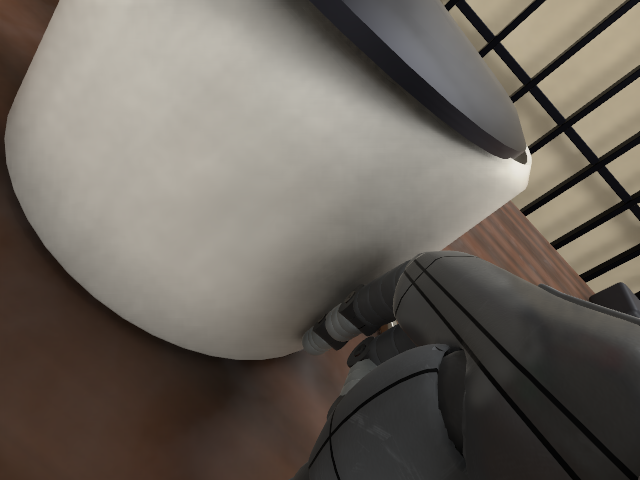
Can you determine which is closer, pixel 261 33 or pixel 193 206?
pixel 261 33

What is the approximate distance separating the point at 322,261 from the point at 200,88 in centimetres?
6.2

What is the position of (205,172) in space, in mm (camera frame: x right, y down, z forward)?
(-31, -18, 119)

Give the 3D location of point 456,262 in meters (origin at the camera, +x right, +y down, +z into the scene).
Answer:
(0.032, 0.005, 0.101)

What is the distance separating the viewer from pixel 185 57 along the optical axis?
0.108 m

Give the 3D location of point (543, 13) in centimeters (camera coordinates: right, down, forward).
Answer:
(77.4, -78.5, 151.2)

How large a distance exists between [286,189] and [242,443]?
105mm

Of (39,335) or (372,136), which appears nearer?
(372,136)

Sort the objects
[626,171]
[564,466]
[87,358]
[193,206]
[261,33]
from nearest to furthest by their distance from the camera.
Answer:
[564,466] < [261,33] < [193,206] < [87,358] < [626,171]

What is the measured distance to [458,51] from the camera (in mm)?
120

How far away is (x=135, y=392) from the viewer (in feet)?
0.494

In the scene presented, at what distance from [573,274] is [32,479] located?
0.844 metres

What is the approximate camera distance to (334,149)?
0.362 feet

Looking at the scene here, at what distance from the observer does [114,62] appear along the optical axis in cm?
11.8

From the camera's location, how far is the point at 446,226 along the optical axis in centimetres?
14.2

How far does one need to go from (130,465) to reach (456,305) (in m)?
0.116

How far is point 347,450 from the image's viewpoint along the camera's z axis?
7.8 cm

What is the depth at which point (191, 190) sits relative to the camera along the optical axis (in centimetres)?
12.3

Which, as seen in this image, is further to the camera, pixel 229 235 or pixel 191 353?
pixel 191 353

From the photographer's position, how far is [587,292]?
770 mm

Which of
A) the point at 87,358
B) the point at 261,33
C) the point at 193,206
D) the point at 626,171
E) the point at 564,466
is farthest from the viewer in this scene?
the point at 626,171

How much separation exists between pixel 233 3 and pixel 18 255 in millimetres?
115

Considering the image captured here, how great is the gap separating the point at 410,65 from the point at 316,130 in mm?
28
